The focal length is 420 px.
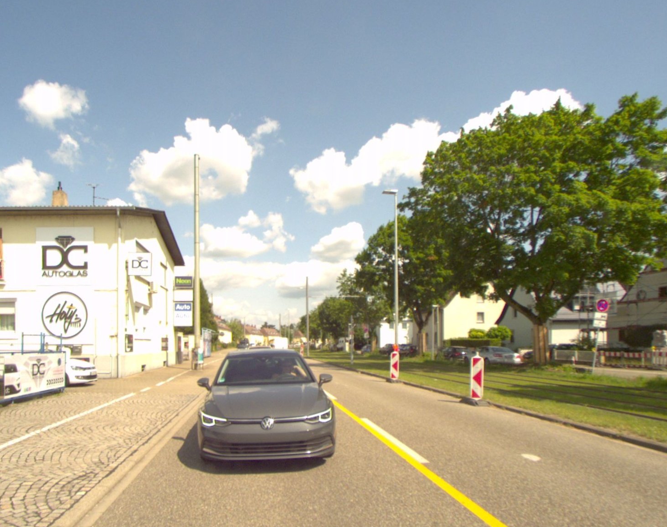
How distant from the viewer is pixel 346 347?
68.8 metres

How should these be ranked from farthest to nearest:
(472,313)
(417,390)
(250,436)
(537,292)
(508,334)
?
(472,313) → (508,334) → (537,292) → (417,390) → (250,436)

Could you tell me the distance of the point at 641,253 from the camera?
26088mm

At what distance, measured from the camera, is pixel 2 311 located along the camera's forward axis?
15.7 m

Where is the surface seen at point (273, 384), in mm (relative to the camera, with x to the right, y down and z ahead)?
(-1010, 1989, 6634)

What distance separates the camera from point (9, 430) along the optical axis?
21.2ft

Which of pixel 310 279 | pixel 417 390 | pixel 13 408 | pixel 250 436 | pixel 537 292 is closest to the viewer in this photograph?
pixel 250 436

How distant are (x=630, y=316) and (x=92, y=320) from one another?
128 ft

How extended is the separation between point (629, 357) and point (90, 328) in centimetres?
3140

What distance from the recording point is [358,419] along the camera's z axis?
27.9 ft

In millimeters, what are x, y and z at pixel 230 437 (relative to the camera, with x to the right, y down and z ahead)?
(-1187, 1966, 4383)

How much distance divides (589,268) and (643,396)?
11.8 m

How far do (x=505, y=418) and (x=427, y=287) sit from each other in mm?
28877

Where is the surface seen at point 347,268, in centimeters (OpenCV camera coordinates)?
(136, 86, 5944)

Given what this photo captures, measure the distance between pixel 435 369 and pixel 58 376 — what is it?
2117cm

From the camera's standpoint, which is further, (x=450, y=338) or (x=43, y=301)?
(x=450, y=338)

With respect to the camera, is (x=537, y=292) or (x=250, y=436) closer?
(x=250, y=436)

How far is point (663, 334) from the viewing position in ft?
97.6

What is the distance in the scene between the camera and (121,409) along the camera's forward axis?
9.10 metres

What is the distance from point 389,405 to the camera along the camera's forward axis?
418 inches

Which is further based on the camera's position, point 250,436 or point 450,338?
point 450,338

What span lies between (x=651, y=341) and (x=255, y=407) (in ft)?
117

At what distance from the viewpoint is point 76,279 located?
53.5 ft
